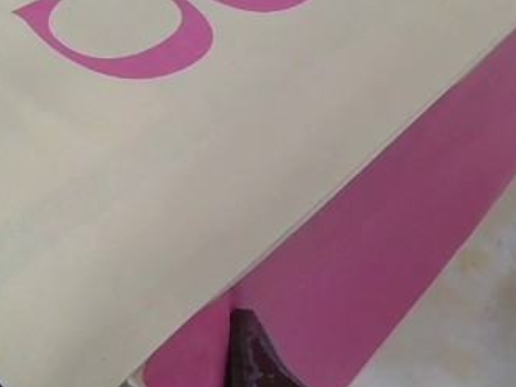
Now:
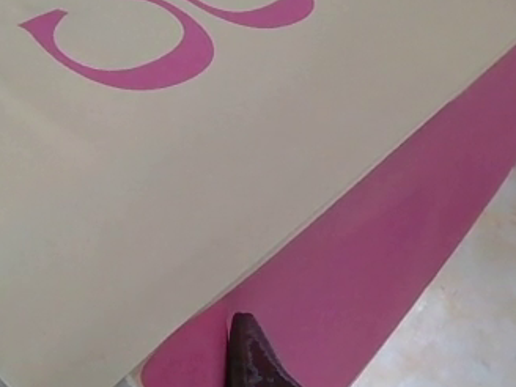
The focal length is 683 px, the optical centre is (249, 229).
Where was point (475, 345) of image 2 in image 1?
out of view
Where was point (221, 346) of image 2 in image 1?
on the gripper
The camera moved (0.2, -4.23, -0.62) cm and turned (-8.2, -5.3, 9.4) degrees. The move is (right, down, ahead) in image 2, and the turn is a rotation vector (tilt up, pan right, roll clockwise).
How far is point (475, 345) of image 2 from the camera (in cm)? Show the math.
Same point in image 1: out of view, so can't triangulate
Estimated depth ≈ 33.3 cm
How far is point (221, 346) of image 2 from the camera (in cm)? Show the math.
Same point in image 1: it moves with the camera, so can't triangulate
Estimated depth ≈ 11.7 cm
